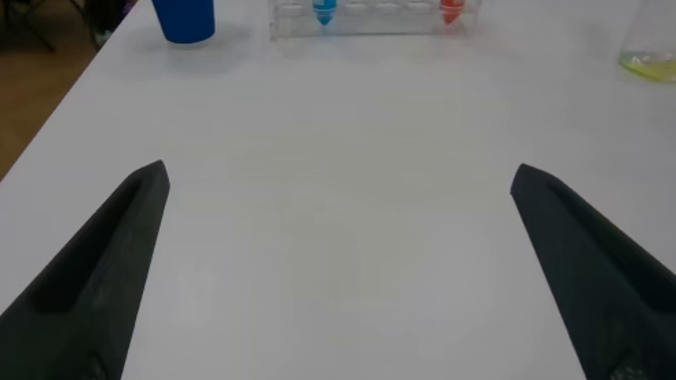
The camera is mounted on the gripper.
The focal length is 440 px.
Prompt: Please report the distance between the lens and the spot at pixel 22,63. Tell me briefly.
Response: I'd estimate 196.3 centimetres.

Prompt: Judging from the image, how far is the spot at pixel 183,266 from the spot at pixel 168,10? Tell me briefly.
Response: Best guess: 31.3 centimetres.

Prompt: Tell me the distance from the viewpoint to the spot at pixel 402,155. Tell me briefly.
Response: Looks like 35.9 centimetres.

Prompt: So how far away from us is the spot at pixel 183,266 in this picture? Tell me briefly.
Response: It's 27.2 centimetres away.

